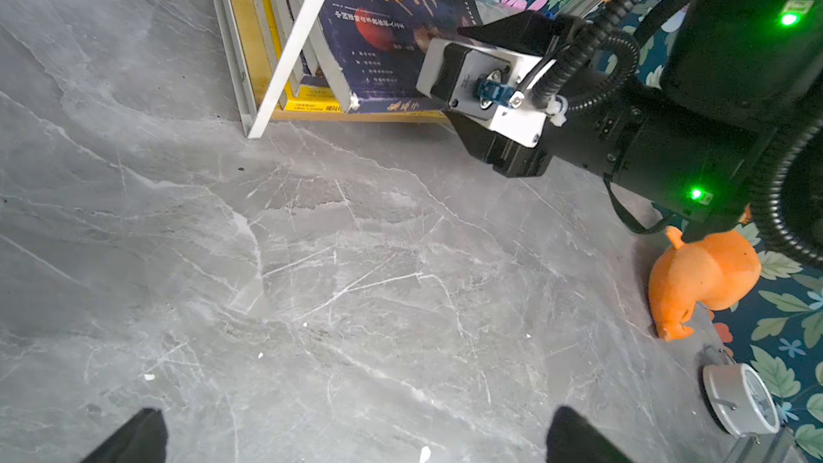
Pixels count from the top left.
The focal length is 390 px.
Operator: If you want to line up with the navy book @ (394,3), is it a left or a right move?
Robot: Confirmed: right.
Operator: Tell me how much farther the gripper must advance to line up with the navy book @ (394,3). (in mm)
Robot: It's 300 millimetres.
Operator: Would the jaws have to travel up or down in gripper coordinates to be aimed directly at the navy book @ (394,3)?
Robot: It's up in the gripper's frame.
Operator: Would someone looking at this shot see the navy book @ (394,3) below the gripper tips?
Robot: No.
